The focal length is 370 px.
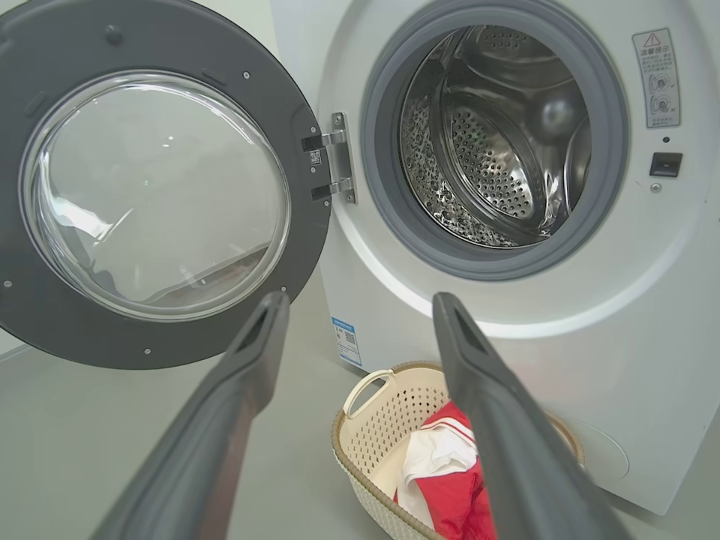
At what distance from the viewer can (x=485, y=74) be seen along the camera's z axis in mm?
437

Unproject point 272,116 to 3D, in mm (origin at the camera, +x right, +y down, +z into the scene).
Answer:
(-110, -189, 467)

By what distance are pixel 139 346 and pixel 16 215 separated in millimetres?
181

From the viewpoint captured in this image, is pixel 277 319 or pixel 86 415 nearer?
pixel 277 319

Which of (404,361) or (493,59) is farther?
(404,361)

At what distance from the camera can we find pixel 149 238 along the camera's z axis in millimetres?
407

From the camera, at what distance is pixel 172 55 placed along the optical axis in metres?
0.391

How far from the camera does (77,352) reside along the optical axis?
38.9 cm

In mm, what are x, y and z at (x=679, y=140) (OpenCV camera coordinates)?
(265, -108, 316)

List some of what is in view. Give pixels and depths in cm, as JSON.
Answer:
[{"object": "washing machine", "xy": [625, 359], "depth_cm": 39.3}, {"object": "small blue label", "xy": [346, 341], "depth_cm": 71.0}, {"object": "cream basket", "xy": [376, 435], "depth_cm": 54.6}]

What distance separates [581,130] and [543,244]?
0.387ft

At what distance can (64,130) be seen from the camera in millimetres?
350

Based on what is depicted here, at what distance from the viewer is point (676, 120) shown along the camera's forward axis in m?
0.312

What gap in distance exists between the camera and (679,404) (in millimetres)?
376

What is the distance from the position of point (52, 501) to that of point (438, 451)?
68.3 centimetres

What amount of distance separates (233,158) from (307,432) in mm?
487

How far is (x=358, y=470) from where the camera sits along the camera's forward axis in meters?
0.416
